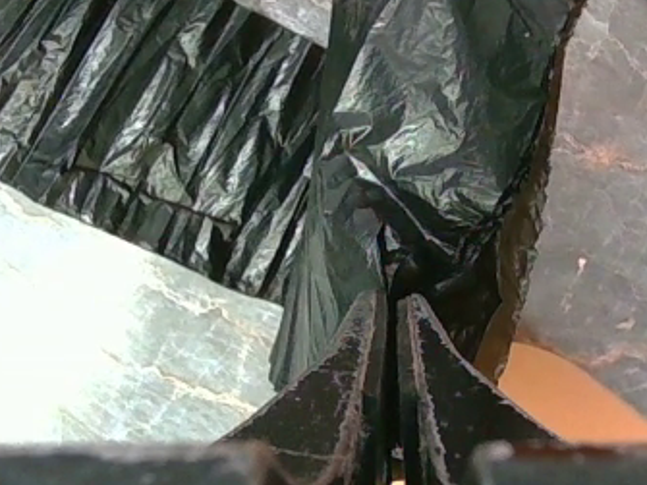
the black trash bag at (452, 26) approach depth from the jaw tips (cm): 5
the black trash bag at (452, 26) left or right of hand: right
